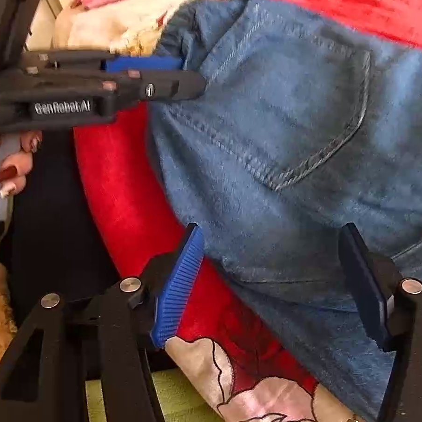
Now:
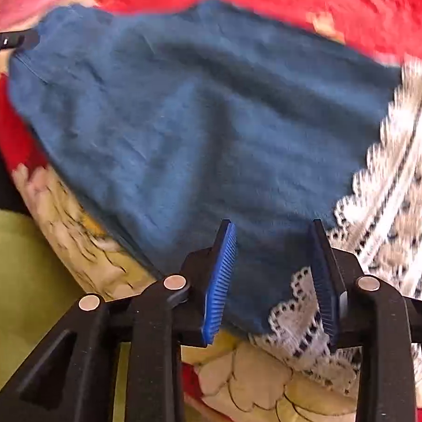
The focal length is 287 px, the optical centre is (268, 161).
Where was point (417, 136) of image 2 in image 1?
out of view
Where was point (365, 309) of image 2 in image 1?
on the gripper
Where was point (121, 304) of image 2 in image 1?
on the gripper
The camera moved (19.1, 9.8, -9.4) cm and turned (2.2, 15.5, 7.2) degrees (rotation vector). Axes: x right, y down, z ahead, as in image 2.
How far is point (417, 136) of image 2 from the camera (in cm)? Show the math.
Match in image 1: out of view, so can't triangulate
Depth ≈ 15.7 cm
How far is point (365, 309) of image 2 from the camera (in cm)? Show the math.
Match in image 1: it moves with the camera, so can't triangulate
Depth ≈ 7.0 cm
